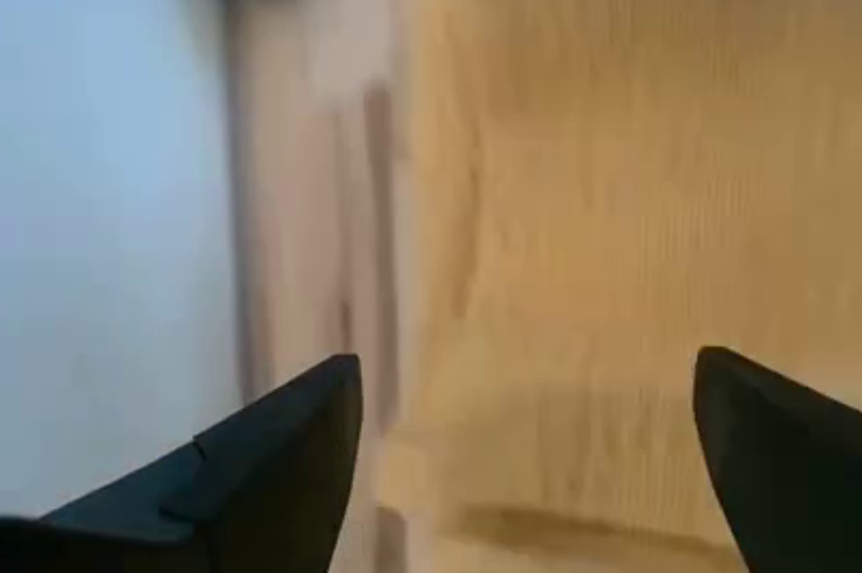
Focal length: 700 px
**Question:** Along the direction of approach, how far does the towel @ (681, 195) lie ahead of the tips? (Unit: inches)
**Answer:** I'd say 2.5in.

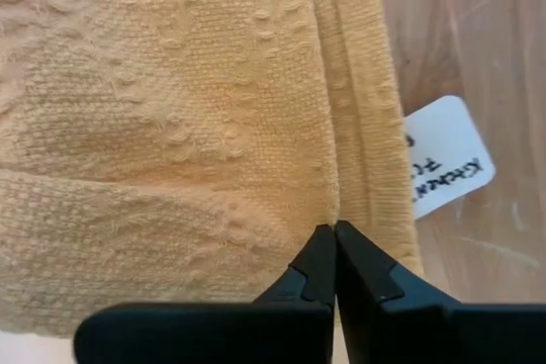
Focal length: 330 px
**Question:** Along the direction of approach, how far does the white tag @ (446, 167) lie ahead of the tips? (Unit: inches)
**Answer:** I'd say 0.5in.

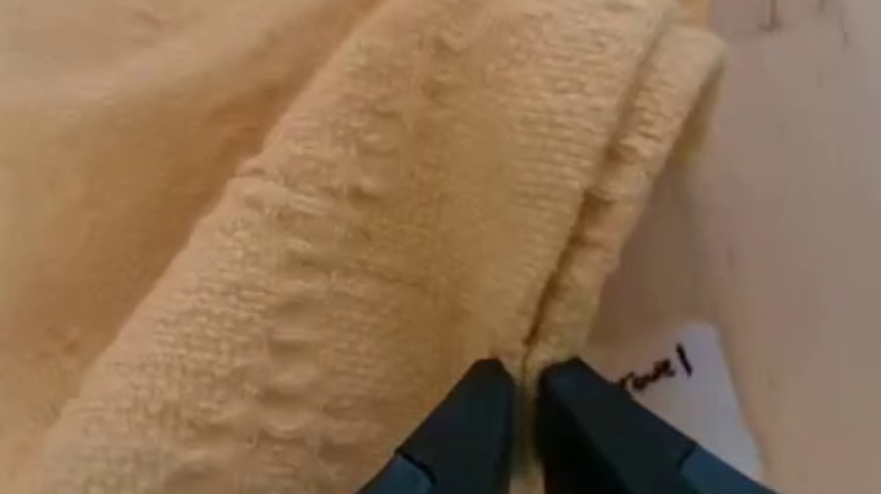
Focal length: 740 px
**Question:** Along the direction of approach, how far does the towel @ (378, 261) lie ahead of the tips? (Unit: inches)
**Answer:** I'd say 0.4in.

